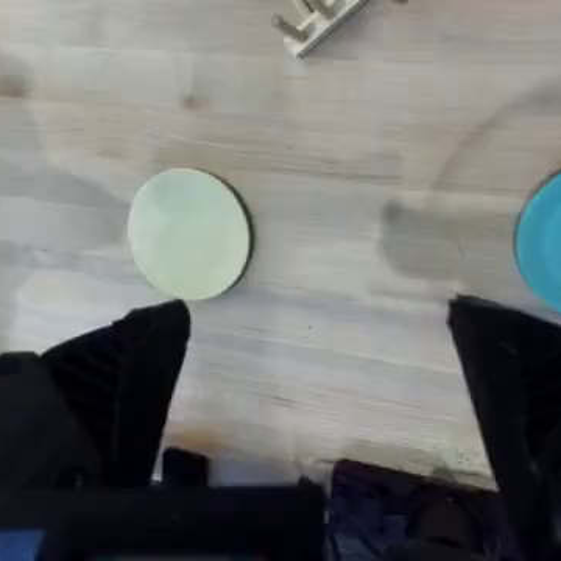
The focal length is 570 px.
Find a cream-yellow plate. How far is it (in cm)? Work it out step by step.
Position in the image: (189, 220)
Edges: (190, 170), (190, 299)
Size in pixels = 299 - 170 = 129 px
Physical size ≈ 11.4 cm
Depth = focal length · physical size / size in pixels = 570 · 11.4 / 129 = 50.4 cm
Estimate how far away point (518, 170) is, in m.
0.416
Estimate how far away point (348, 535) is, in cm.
49.4
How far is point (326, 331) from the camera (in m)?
0.483
